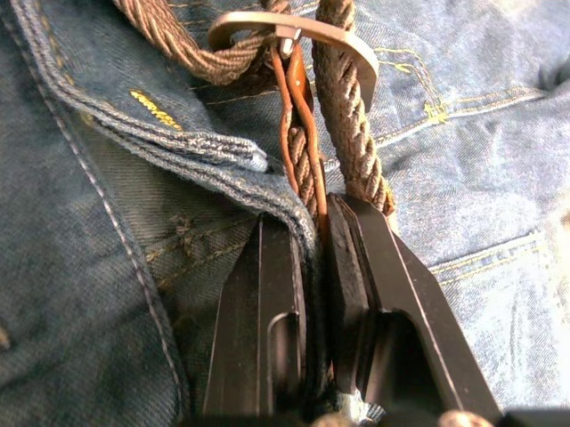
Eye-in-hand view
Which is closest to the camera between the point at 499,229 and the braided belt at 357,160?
braided belt at 357,160
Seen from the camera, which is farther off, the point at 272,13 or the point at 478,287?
point at 478,287
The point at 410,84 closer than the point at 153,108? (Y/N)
N
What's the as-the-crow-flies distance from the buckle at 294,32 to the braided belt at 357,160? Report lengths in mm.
35
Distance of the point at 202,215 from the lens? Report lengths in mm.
108
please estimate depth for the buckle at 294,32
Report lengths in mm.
82
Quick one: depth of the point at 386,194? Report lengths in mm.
93
